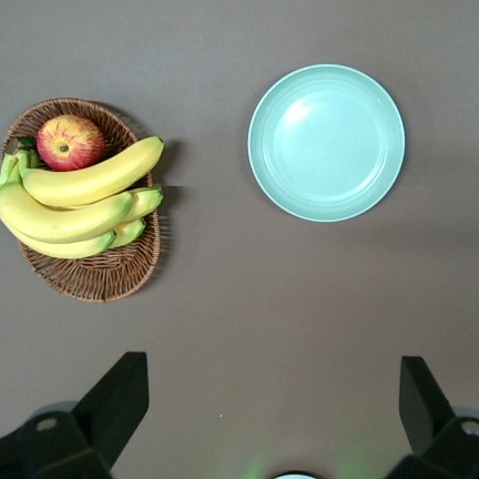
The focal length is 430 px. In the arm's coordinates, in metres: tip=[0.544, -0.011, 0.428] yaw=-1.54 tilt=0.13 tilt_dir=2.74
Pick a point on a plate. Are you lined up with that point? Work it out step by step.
Plate: pixel (326, 129)
Going straight down, the gripper lands at: (310, 200)
Offset right in the picture ~ 0.022 m
Offset up in the picture ~ 0.094 m
Picture right, in the arm's axes = (cos(yaw), sin(yaw)) = (cos(-1.54), sin(-1.54)) = (0.031, -1.000)
Picture up, in the arm's axes = (-sin(yaw), cos(yaw)) = (1.000, 0.031)
Move = offset right * picture right + offset up * picture up = 0.022 * (0.031, -1.000) + 0.094 * (1.000, 0.031) = (0.095, -0.019) m
New position = tip + move = (0.544, -0.011) + (0.095, -0.019) = (0.639, -0.030) m
Length of the move = sqrt(0.095**2 + (-0.019)**2) = 0.097 m
Lined up (within 0.02 m)? 0.097 >= 0.02, so no
